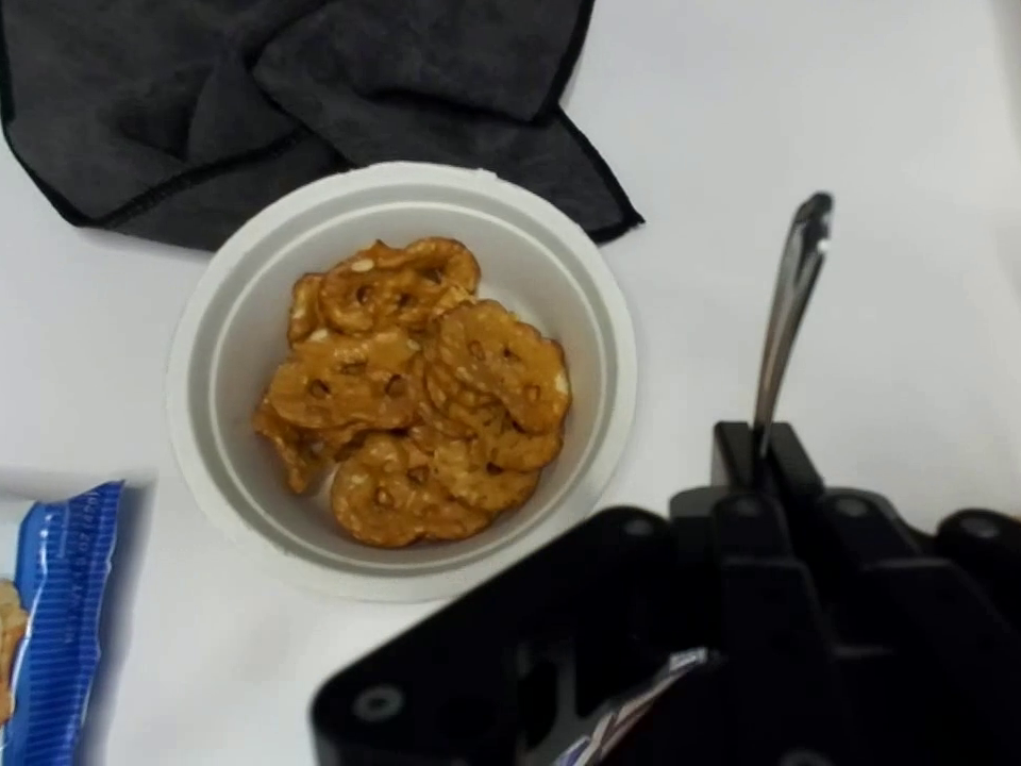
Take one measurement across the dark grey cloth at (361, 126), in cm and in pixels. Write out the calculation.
True span ≈ 24.6 cm
Endpoints: (1, 126), (574, 126)
Apparent span = 574 - 1 = 573 px
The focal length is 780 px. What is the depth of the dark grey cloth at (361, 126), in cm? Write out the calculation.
Depth = focal length * true span / apparent span = 780 * 24.6 / 573 = 33.5 cm
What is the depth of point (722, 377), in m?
0.335
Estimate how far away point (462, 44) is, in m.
0.340
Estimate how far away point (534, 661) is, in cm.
9.7
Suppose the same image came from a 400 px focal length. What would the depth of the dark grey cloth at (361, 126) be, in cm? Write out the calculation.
Depth = focal length * true span / apparent span = 400 * 24.6 / 573 = 17.2 cm
